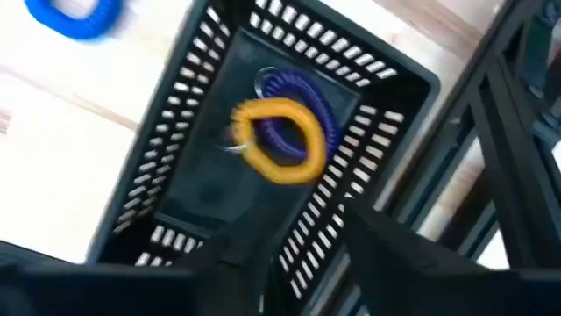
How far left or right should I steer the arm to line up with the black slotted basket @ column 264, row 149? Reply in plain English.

Roughly 2.1 cm to the left.

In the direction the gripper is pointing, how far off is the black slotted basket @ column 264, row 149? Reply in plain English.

About 7.1 cm, forward only.

